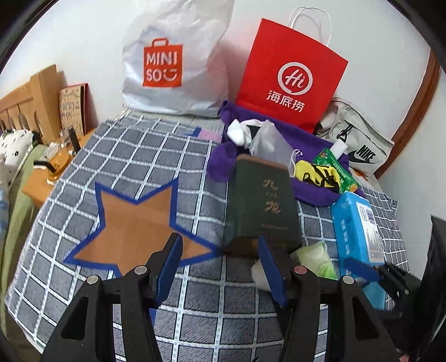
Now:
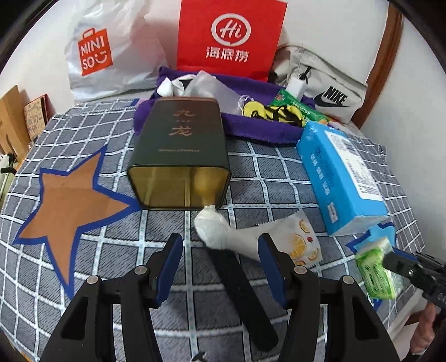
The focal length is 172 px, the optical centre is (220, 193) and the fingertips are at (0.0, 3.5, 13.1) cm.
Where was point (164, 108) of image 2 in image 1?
[251, 172]
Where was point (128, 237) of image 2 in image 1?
[210, 277]
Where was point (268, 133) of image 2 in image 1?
[315, 198]
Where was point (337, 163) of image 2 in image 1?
[360, 233]
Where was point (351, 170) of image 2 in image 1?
[367, 239]
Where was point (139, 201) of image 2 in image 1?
[222, 249]
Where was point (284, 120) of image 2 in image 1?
[327, 185]
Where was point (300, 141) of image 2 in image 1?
[335, 205]
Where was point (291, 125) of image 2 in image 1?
[332, 191]
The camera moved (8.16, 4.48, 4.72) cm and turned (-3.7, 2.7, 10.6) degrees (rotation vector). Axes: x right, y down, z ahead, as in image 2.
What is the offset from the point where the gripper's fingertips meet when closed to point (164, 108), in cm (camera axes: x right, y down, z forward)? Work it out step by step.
Same point in image 1: (251, 172)
Lens distortion: too large to triangulate
Depth by eye ≈ 15.7 cm
Right of the camera ≈ -5.8 cm
Down from the camera ≈ -8.8 cm
From the fingertips = (right, down, depth) - fingertips = (-5.8, -8.8, 15.7) - (0.0, 3.5, 13.1) = (-5.8, -12.3, 2.6) cm
Between the fingers? no
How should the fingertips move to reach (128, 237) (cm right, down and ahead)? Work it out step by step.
Same point in image 1: (210, 277)
Lens distortion: too large to triangulate
Depth by eye ≈ 13.6 cm
Right of the camera ≈ -8.4 cm
Down from the camera ≈ 4.1 cm
From the fingertips = (right, down, depth) - fingertips = (-8.4, 4.1, 13.6) - (0.0, 3.5, 13.1) = (-8.4, 0.6, 0.5) cm
Between the fingers? no
